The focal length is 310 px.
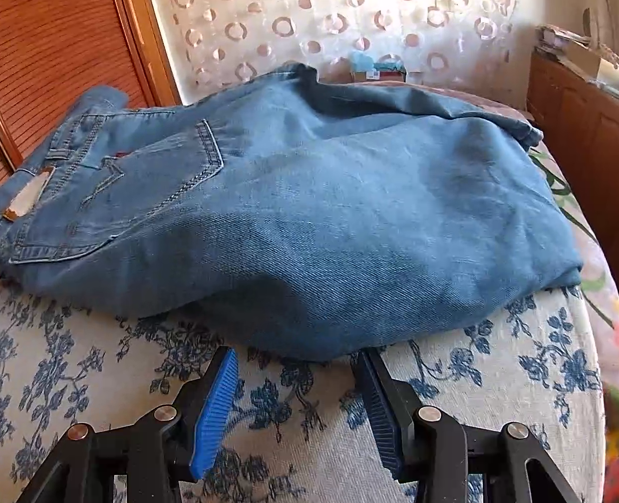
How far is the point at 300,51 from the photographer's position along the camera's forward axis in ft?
4.902

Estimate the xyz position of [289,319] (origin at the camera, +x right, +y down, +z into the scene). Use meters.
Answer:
(-0.007, 0.023, 0.104)

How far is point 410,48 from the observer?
138.1 cm

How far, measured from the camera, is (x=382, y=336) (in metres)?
0.105

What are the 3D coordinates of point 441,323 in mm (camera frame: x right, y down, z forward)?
(50, 26, 106)

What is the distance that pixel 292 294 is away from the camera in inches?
3.93

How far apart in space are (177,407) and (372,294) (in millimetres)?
71

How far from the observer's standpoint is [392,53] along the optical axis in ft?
4.672

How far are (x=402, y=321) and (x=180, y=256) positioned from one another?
86mm

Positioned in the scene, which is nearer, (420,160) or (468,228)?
(468,228)

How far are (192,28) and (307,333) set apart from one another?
2.071m

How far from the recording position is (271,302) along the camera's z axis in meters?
0.104

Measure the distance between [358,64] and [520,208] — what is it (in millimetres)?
1676

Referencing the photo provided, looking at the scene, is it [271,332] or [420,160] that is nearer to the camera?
[271,332]

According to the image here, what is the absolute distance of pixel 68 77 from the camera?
612mm

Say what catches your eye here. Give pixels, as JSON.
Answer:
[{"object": "jeans", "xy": [300, 216]}]

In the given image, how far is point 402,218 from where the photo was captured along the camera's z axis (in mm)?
117
